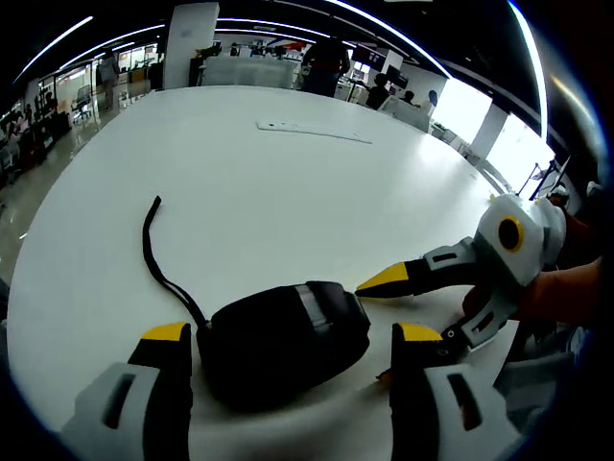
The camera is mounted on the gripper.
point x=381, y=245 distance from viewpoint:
9 in
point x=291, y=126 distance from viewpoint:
16 in
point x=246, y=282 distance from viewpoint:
6 in
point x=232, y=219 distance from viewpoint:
8 in
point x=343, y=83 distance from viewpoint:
103 in
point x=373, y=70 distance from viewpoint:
99 in
